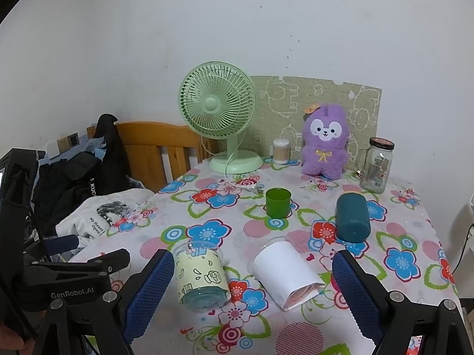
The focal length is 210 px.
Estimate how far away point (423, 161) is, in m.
0.533
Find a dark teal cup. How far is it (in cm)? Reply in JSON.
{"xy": [352, 214], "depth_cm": 35.0}
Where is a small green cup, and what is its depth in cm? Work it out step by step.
Position in the image: (278, 197)
Endpoints: (278, 187), (278, 218)
Apparent size = 218 − 187 = 31 px
Physical size ≈ 6.6 cm
Distance from the camera = focal length × physical size / apparent size = 210 × 6.6 / 31 = 44.7 cm
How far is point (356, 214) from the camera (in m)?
0.351
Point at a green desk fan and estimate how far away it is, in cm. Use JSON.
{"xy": [216, 93], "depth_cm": 48.0}
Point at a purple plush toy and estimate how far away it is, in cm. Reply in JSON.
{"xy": [326, 132], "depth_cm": 55.6}
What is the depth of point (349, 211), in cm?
36.0
